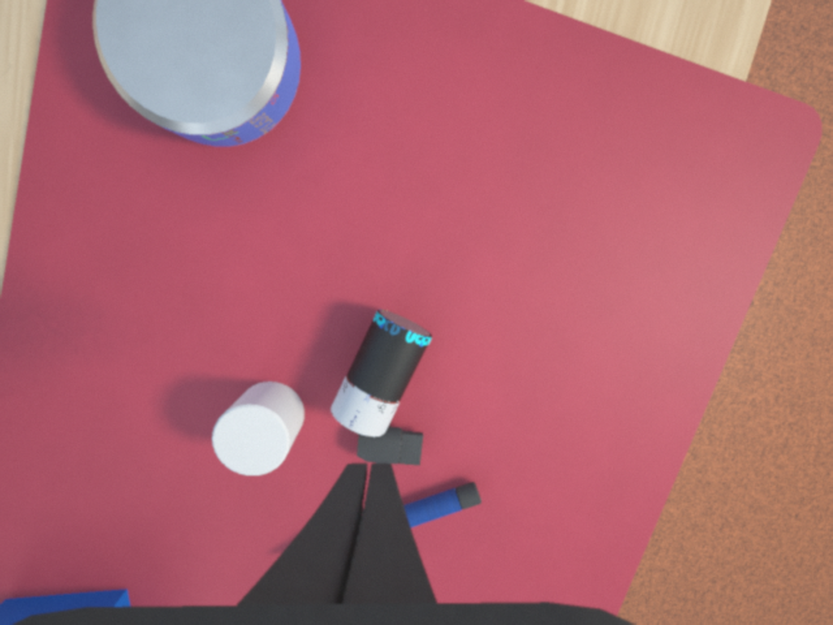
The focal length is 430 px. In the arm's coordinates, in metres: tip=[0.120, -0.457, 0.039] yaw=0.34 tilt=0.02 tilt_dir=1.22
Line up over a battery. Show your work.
Battery: pixel (380, 373)
Going straight down, the gripper lands at: (381, 375)
Gap right in the picture ≈ -0.001 m
Gap up in the picture ≈ 0.001 m
Picture right, in the arm's axes = (cos(yaw), sin(yaw)) = (cos(0.34), sin(0.34)) = (0.943, 0.333)
Picture up, in the arm's axes = (-sin(yaw), cos(yaw)) = (-0.333, 0.943)
Move = gap right · picture right + gap up · picture up = -0.001 · (0.943, 0.333) + 0.001 · (-0.333, 0.943) = (-0.001, 0.001) m
Target = tip + move = (0.120, -0.457) + (-0.001, 0.001) = (0.119, -0.456) m
Length of the move = √((-0.001)² + 0.001²) = 0.001 m
Already lined up (within 0.02 m)? 0.001 < 0.02, so yes
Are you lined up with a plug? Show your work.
Plug: pixel (392, 447)
Going straight down, the gripper lands at: (381, 375)
Gap right in the picture ≈ 0.006 m
Gap up in the picture ≈ -0.050 m
Picture right, in the arm's axes = (cos(yaw), sin(yaw)) = (cos(0.34), sin(0.34)) = (0.943, 0.333)
Picture up, in the arm's axes = (-sin(yaw), cos(yaw)) = (-0.333, 0.943)
Move = gap right · picture right + gap up · picture up = 0.006 · (0.943, 0.333) + (-0.050) · (-0.333, 0.943) = (0.022, -0.045) m
Target = tip + move = (0.120, -0.457) + (0.022, -0.045) = (0.142, -0.502) m
Length of the move = √(0.022² + (-0.045)²) = 0.050 m
Lined up (within 0.02 m)? 0.050 ≥ 0.02, so no
